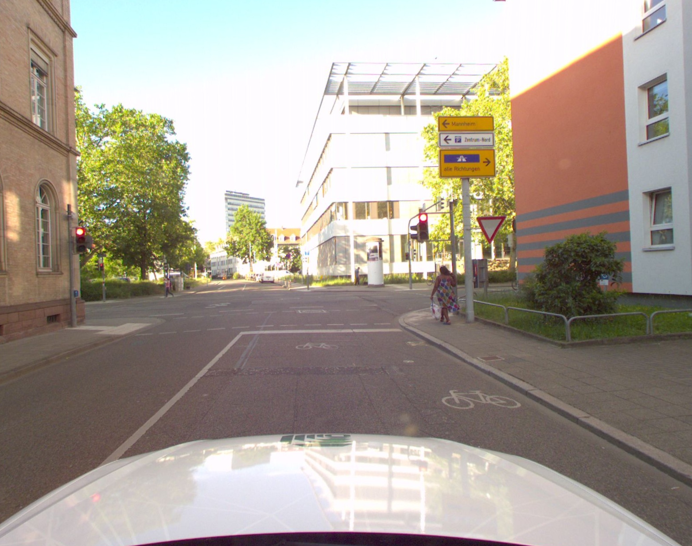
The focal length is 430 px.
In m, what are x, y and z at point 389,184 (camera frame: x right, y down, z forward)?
(4.60, -9.66, 48.28)

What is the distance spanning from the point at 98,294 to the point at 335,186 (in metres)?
26.1

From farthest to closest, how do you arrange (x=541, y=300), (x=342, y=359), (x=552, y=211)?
(x=552, y=211) > (x=541, y=300) > (x=342, y=359)

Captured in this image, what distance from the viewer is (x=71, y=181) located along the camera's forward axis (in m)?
13.9

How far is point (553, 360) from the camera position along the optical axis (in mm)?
7020

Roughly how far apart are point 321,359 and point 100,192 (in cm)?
2792

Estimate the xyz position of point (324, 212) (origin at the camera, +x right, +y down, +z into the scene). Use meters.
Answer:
(-3.00, -7.69, 55.19)

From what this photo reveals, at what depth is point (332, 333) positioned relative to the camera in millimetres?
10691

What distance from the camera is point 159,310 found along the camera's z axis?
1959 centimetres

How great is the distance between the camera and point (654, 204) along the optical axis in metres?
12.1

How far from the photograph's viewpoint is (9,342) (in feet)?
32.6

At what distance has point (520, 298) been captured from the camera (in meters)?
12.1

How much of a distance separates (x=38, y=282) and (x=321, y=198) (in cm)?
4778

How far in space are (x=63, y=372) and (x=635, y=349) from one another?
971 centimetres

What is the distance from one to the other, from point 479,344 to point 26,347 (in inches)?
391

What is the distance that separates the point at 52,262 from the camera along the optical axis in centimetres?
1291

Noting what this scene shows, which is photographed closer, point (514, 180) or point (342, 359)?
point (342, 359)

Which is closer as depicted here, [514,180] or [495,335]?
[495,335]

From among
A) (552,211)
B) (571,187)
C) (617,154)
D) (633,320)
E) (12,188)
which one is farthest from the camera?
(552,211)

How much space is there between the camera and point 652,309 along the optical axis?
995 centimetres

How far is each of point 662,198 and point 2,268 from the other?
675 inches

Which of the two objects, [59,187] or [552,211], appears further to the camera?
[552,211]

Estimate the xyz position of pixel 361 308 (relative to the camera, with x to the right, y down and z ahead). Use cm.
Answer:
(54, 141, 1756)
